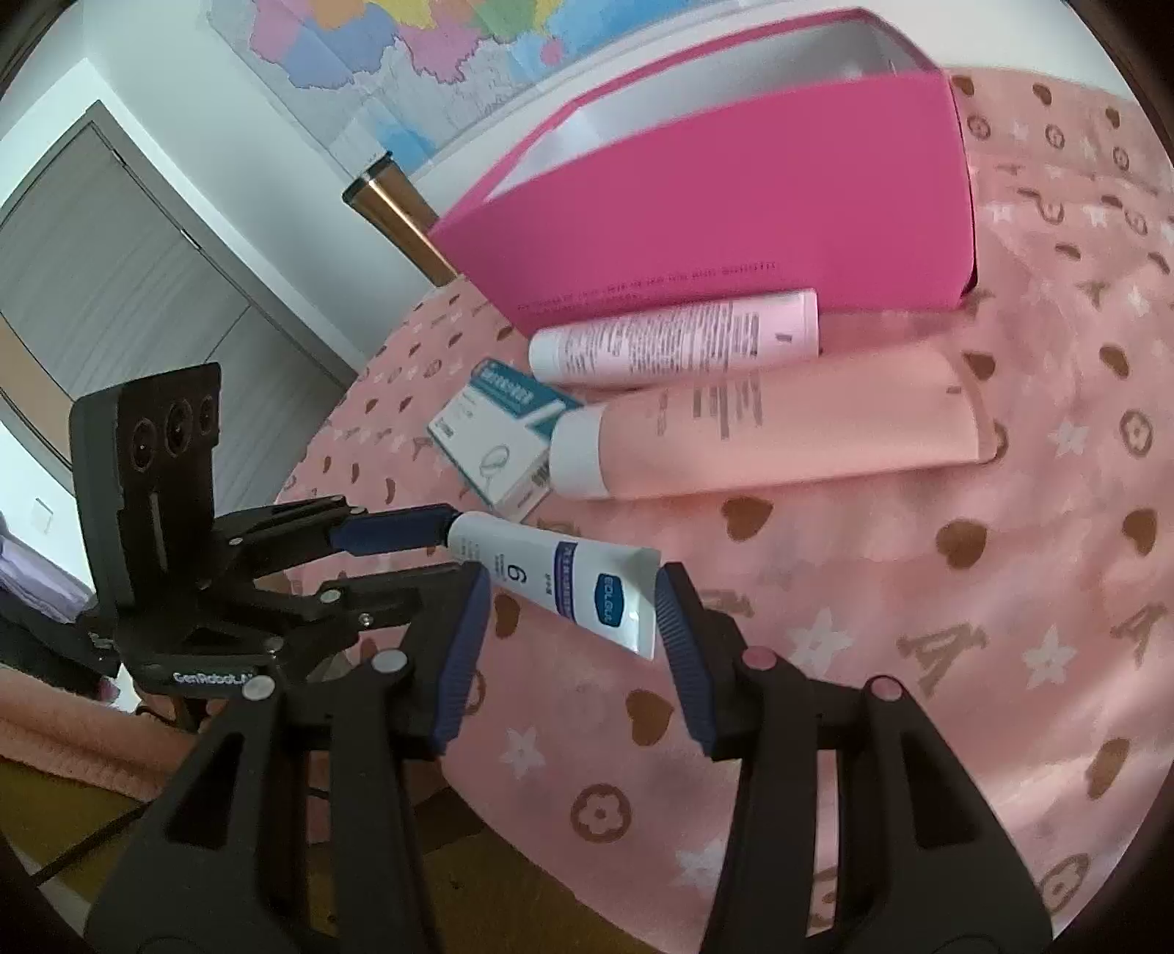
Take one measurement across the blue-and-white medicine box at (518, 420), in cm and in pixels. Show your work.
True span ≈ 6.4 cm
Opposite edges: (467, 482), (547, 386)
Span in pixels = √((547 - 467)² + (482 - 386)²) = 125 px
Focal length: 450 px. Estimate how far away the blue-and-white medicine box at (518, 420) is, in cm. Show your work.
Depth = focal length · true span / span in pixels = 450 · 6.4 / 125 = 23.0 cm
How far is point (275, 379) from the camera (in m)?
1.230
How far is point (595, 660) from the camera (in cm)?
14.8
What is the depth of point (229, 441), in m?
1.141
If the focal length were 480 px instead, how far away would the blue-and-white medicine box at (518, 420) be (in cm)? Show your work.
Depth = focal length · true span / span in pixels = 480 · 6.4 / 125 = 24.6 cm
